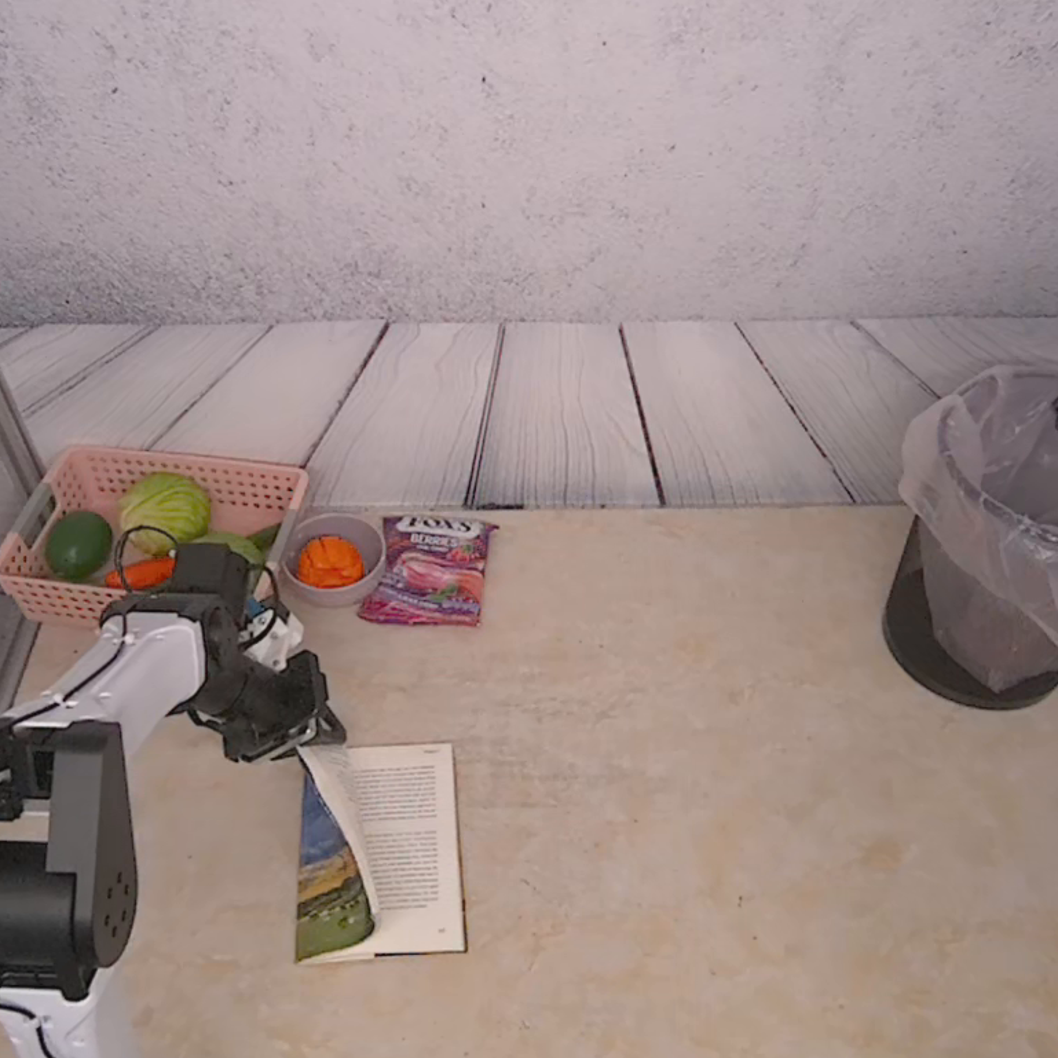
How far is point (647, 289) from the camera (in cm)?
104.8
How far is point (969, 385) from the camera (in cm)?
96.7
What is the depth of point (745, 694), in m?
1.065
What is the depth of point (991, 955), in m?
0.893
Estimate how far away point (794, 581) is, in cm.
117.2
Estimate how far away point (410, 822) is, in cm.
96.5
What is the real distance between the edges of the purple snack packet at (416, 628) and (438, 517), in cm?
13.3
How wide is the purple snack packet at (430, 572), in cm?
12.4
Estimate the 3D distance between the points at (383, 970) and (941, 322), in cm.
84.9
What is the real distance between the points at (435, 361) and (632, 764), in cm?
47.2
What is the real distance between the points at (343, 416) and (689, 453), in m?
0.401
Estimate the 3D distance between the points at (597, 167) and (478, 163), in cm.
11.1
